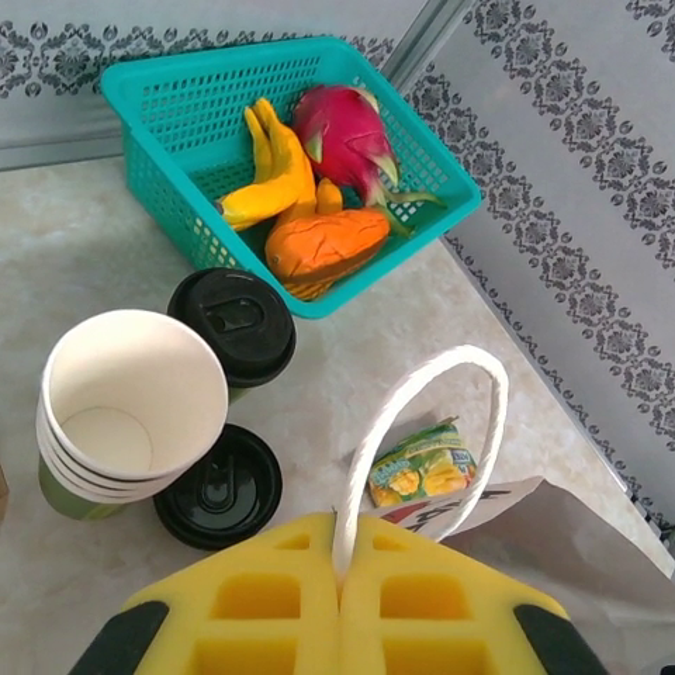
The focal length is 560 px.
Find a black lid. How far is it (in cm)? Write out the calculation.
Position in the image: (225, 498)
Edges: (181, 540), (269, 450)
Size in pixels = sqrt((269 - 181)^2 + (540 - 450)^2) = 126 px
Real size: about 8.8 cm
Depth = focal length * real size / size in pixels = 560 * 8.8 / 126 = 39.1 cm
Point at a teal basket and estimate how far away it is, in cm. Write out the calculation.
Position in the image: (179, 104)
Edges: (193, 53), (379, 279)
Size in pixels = sqrt((379 - 193)^2 + (279 - 53)^2) = 293 px
Real size: about 26.6 cm
Depth = focal length * real size / size in pixels = 560 * 26.6 / 293 = 50.8 cm
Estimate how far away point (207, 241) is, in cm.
45.8
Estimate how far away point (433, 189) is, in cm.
65.8
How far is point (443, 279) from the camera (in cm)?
70.4
